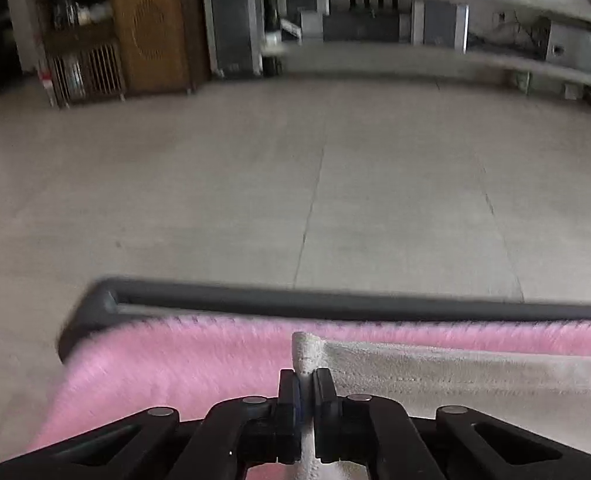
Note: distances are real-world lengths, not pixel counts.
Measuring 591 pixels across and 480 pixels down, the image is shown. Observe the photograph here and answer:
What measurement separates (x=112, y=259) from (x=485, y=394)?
913mm

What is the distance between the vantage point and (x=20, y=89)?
2.49 meters

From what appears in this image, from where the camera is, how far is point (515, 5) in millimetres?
1620

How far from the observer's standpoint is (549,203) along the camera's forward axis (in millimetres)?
1059

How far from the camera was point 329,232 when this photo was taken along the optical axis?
3.223 ft

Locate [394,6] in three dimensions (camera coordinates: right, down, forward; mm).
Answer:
(428, -1050, 1721)

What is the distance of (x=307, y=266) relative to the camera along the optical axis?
2.934ft

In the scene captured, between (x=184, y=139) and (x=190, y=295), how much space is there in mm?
1293

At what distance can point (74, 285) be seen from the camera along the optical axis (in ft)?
2.86

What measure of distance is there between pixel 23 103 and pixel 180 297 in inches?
104.68

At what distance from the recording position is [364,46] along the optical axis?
175.9cm

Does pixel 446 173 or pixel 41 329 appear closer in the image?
pixel 41 329

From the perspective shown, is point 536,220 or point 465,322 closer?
point 465,322

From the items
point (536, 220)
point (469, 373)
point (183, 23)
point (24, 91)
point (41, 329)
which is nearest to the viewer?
point (469, 373)

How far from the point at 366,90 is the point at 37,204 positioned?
1.35 m

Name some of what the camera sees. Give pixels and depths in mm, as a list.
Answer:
- cream-white knit garment (539, 391): 182 mm
- fuzzy pink blanket (164, 367): 220 mm
- grey tiled floor (305, 168): 1235 mm

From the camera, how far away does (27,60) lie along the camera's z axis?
2.58 metres

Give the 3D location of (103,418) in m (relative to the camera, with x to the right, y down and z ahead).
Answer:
(-0.100, 0.090, 0.196)
